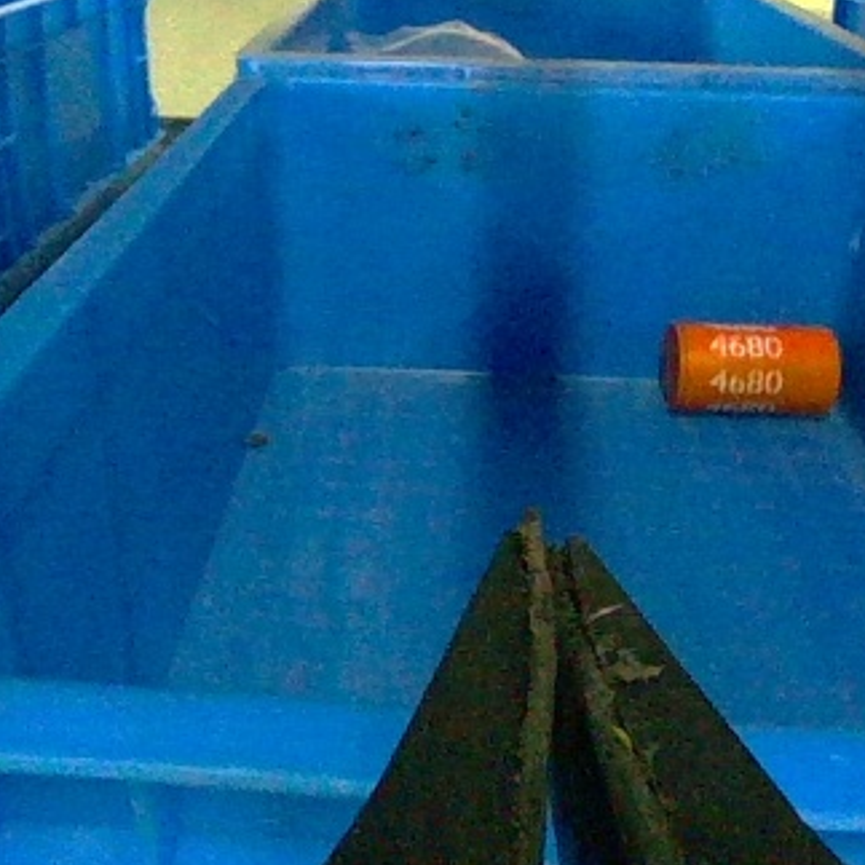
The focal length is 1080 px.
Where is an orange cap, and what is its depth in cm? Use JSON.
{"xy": [748, 368], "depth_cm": 51.8}
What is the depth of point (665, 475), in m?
0.49
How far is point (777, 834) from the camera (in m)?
0.07
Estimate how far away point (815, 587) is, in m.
0.42
